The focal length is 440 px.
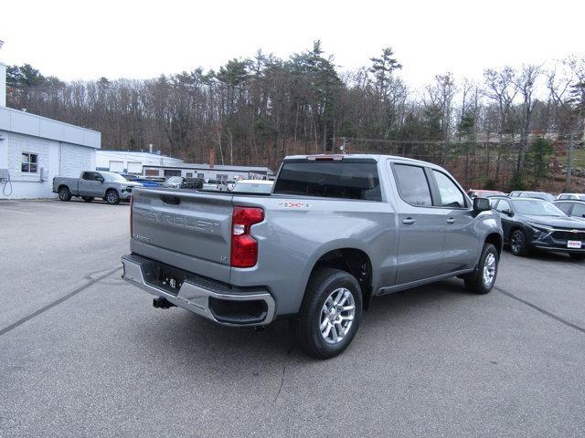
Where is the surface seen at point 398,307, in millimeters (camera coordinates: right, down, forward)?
(1443, 1208, 5961)

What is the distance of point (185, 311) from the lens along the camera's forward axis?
210 inches

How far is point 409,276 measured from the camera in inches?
201

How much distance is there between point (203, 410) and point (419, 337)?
8.61 ft

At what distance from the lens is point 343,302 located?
13.8 feet

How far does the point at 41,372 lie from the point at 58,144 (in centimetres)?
2569

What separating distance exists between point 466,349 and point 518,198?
9.67 m

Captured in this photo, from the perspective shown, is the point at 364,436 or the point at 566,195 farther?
the point at 566,195

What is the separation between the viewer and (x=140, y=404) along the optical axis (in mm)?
3182

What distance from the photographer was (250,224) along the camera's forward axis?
11.1 feet

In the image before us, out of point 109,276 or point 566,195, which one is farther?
point 566,195

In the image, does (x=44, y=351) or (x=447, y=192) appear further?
(x=447, y=192)

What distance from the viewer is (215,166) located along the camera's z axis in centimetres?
6769

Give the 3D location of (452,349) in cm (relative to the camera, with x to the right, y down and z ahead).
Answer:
(163, 133, 447)

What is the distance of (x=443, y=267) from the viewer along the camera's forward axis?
5.76 m

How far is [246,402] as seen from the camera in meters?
3.29

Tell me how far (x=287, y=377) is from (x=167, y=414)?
1.06m

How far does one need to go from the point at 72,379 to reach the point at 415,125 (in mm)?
62009

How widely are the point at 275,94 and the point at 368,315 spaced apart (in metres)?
75.2

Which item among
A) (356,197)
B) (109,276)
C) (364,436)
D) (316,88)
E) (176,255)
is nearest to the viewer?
(364,436)

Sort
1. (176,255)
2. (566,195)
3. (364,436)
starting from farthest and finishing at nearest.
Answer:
(566,195) → (176,255) → (364,436)

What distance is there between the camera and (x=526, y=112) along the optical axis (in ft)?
191

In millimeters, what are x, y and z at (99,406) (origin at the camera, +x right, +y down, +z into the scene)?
(-1378, 1339, 3135)
